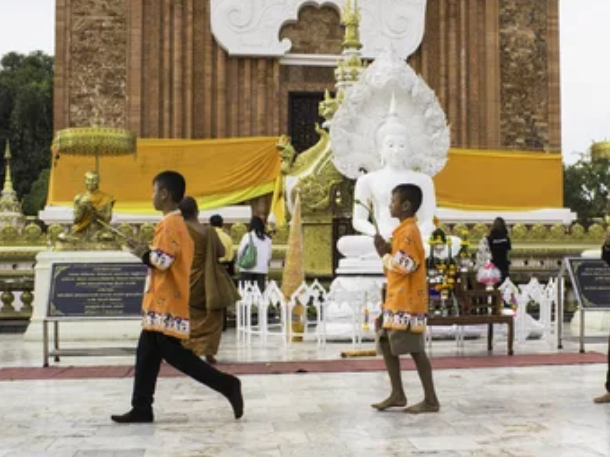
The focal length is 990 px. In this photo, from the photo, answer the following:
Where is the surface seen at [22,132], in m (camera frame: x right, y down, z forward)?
(-9.30, -3.16, 33.84)

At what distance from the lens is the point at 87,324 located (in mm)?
11690

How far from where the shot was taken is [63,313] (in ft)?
28.5

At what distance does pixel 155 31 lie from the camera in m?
22.0

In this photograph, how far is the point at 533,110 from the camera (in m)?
23.3

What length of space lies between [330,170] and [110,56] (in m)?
10.4

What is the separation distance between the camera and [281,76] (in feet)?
73.2

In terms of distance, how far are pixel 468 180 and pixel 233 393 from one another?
16756 millimetres

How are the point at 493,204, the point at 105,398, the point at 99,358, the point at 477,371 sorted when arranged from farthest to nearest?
the point at 493,204 > the point at 99,358 > the point at 477,371 > the point at 105,398

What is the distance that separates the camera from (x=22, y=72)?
36.0m

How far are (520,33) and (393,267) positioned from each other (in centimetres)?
1853

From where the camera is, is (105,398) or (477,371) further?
(477,371)

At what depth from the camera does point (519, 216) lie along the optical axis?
69.6ft

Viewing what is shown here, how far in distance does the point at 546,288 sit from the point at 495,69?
1271 cm

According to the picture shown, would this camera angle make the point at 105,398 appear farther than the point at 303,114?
No

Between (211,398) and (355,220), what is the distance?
4.33 m

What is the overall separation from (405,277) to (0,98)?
30.7m

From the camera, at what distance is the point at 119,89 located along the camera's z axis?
2192 cm

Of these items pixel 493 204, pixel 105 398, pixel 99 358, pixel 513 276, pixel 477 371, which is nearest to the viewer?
pixel 105 398

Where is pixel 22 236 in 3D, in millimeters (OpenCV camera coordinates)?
(-4202, 129, 15214)

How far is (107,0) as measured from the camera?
71.6ft

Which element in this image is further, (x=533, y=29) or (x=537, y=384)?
(x=533, y=29)

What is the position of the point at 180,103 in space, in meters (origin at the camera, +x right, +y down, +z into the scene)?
(-2.69, -2.72, 22.05)
